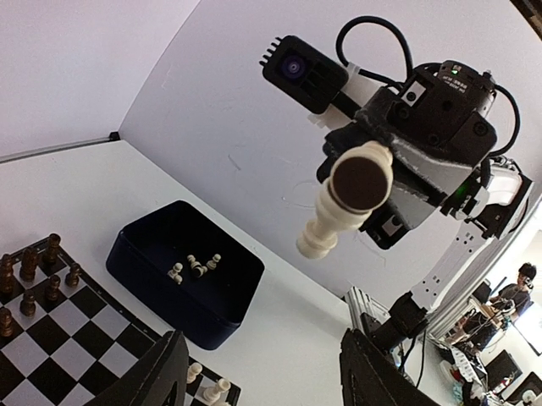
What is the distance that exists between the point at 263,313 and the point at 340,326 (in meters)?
0.21

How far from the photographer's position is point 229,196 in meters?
0.69

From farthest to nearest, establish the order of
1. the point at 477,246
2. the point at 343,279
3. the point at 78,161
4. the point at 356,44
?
the point at 343,279 → the point at 356,44 → the point at 78,161 → the point at 477,246

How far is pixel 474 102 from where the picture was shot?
0.17 meters

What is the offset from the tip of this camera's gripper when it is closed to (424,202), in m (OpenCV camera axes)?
(0.075, -0.051, 0.026)

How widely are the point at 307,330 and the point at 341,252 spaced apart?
26.1 centimetres

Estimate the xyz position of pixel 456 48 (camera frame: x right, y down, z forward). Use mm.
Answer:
(468, -362, 524)

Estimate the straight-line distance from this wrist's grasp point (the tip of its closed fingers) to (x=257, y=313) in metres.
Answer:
0.37

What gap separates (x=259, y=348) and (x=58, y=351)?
0.27 meters

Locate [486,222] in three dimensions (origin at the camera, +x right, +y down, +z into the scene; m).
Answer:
(0.385, 0.041, 0.393)

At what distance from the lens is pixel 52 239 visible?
0.24 meters

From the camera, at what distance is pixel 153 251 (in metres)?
0.41

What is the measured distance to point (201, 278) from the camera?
42.8 centimetres

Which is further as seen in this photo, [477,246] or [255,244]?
[255,244]

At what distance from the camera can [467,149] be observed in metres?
0.12

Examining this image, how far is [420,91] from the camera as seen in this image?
148 millimetres

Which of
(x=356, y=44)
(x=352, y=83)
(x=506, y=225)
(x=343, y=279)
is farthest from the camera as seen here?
(x=343, y=279)

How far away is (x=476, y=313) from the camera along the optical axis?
2250 mm

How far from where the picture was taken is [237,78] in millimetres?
616

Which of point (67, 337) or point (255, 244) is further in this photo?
point (255, 244)

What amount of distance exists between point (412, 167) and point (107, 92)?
61.7cm

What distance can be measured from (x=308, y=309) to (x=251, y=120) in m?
0.43

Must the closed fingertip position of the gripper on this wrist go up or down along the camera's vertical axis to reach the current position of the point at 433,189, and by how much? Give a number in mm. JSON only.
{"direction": "up", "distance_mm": 57}

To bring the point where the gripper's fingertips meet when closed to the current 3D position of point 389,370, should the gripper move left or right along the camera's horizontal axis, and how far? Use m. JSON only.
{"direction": "right", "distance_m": 0.034}

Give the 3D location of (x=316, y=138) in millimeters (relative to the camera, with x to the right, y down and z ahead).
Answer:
(120, -135, 632)

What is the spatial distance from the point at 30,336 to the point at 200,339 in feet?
0.64

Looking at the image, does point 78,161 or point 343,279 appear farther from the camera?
point 343,279
